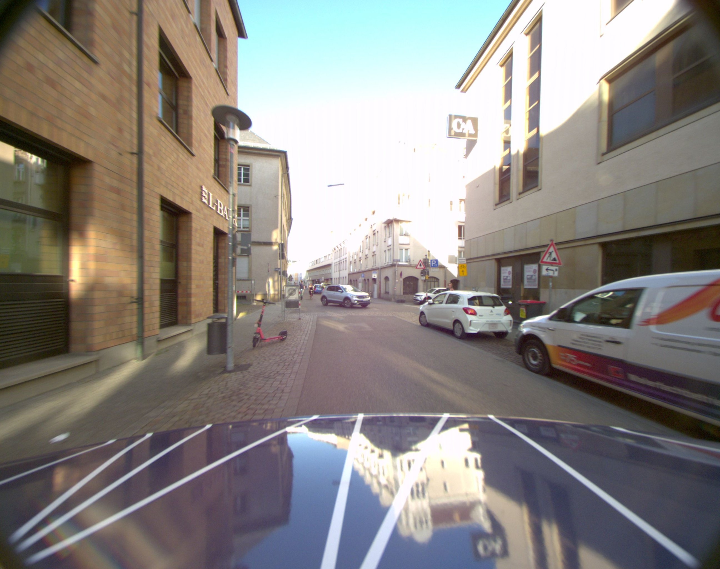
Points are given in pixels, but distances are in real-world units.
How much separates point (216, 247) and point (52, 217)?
19.7ft

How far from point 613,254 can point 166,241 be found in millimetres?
11892

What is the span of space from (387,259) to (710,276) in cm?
2199

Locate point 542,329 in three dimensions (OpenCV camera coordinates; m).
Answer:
(3.22, 0.75, 4.48)

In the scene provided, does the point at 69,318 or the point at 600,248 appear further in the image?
the point at 600,248

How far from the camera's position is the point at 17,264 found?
3.56m

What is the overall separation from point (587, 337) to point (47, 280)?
8371 mm

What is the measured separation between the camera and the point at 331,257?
204 ft

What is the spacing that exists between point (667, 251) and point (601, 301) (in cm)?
398

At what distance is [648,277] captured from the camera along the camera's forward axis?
5.83 metres

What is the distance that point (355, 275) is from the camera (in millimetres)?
41099

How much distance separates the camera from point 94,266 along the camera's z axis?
4.24 metres

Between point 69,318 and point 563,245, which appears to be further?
point 563,245

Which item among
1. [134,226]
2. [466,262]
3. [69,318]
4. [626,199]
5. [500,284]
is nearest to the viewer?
[69,318]

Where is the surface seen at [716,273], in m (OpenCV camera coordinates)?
(6.80, -0.26, 4.84)

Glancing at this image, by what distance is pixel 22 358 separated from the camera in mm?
3599

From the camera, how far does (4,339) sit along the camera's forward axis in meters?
3.39

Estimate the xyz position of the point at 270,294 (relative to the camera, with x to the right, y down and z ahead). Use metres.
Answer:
(-7.16, 0.57, 19.94)

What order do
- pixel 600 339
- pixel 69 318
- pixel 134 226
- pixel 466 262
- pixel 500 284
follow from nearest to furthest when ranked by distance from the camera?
pixel 600 339, pixel 69 318, pixel 134 226, pixel 500 284, pixel 466 262

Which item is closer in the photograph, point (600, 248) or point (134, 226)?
point (134, 226)

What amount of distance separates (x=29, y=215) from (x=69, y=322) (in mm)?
1692

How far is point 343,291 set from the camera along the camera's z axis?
17179 millimetres

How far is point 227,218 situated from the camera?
4644 millimetres
